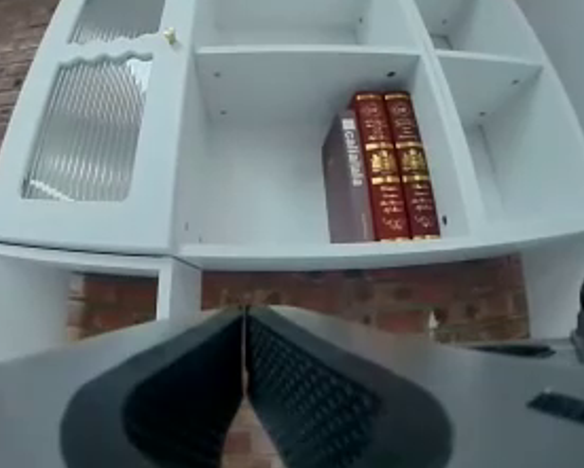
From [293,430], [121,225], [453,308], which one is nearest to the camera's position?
[293,430]

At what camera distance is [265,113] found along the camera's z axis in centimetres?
61.6

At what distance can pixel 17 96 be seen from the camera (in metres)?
0.693

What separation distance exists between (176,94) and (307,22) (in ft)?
1.718

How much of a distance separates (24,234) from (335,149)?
0.518 meters

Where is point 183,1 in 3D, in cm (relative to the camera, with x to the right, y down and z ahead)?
(-18.2, -39.7, 43.0)

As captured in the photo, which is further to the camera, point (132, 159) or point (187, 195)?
point (187, 195)

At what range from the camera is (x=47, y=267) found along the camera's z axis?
0.481 metres

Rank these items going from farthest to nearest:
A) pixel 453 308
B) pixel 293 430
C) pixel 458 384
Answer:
pixel 453 308
pixel 293 430
pixel 458 384

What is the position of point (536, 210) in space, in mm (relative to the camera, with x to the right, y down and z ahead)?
(508, -22, 606)

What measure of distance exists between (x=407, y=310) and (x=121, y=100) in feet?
2.248

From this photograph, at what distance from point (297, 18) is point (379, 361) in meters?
0.845

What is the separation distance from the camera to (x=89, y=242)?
13.92 inches

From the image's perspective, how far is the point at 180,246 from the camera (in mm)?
388

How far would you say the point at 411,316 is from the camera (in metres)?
0.703

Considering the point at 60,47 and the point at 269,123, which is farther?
the point at 269,123

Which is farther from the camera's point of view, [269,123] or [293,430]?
[269,123]

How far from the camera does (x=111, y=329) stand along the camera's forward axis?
624 mm

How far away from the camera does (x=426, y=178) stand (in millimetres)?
503

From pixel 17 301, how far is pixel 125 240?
248mm

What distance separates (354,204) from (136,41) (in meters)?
0.442

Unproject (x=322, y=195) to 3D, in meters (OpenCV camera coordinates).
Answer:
(0.064, -0.077, 0.660)

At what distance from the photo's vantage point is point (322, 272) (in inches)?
27.46
